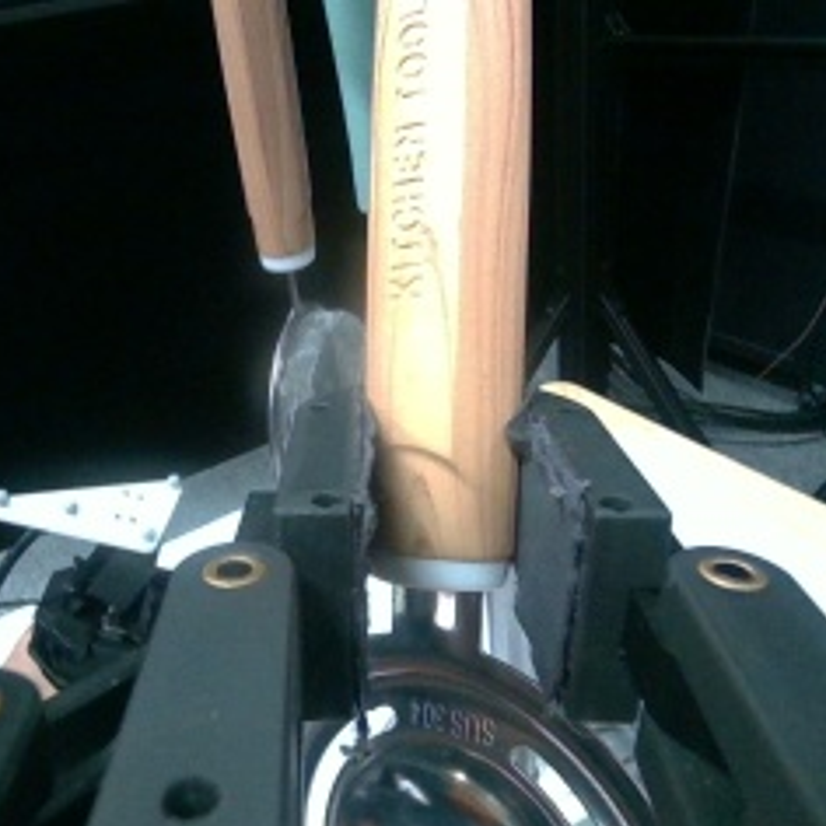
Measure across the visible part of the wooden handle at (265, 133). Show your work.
Actual size ≈ 1.7 cm
Opposite edges: (237, 138), (299, 129)
Size in the image = √((299 - 237)² + (138 - 129)²) = 63 px
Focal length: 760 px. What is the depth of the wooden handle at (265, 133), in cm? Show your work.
Distance from the camera = focal length · actual size / size in the image = 760 · 1.7 / 63 = 20.5 cm
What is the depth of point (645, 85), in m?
1.35
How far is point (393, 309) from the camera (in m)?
0.10
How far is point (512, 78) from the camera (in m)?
0.10
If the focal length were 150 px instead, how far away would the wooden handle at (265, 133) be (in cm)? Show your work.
Distance from the camera = focal length · actual size / size in the image = 150 · 1.7 / 63 = 4.0 cm
